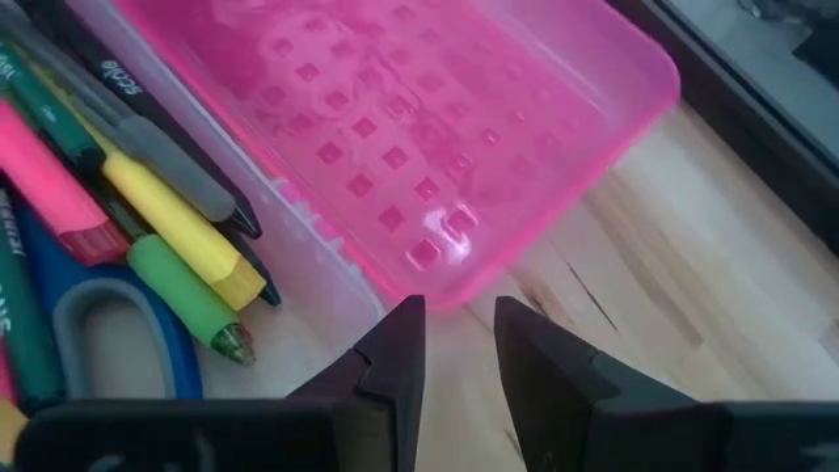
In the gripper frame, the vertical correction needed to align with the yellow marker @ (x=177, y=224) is 20mm up.
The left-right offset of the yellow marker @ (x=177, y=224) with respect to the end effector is 75mm left.
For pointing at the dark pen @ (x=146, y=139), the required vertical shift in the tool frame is up.
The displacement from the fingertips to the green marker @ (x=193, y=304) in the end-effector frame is 69mm left, 2mm up and 0mm back.
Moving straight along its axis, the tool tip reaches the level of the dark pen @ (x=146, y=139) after 24mm.
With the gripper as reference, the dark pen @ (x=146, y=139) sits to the left.
